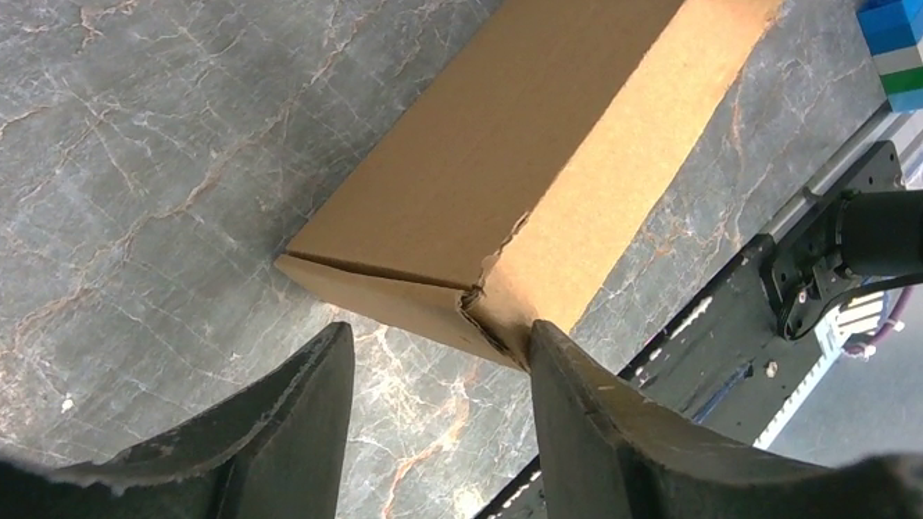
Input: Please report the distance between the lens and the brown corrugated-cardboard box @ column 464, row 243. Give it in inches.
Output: 6.2 inches
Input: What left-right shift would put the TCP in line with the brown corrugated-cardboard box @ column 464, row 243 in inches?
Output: right: 0.3 inches
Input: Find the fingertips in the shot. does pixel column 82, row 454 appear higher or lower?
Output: lower
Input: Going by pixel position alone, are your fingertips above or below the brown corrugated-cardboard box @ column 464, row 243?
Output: below
